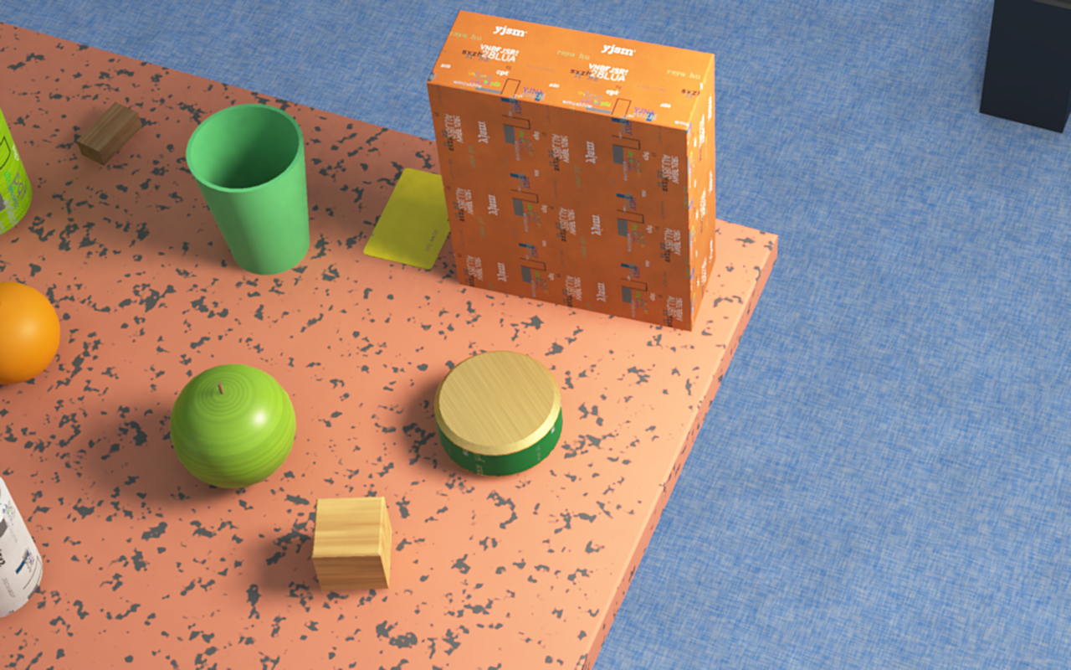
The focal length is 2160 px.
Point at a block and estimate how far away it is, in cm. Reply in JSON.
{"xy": [351, 543], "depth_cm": 137.1}
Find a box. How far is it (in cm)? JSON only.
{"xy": [577, 167], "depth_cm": 140.0}
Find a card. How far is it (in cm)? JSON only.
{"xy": [412, 222], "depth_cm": 158.3}
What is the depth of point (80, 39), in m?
3.060
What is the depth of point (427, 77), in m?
2.967
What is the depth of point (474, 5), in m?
3.044
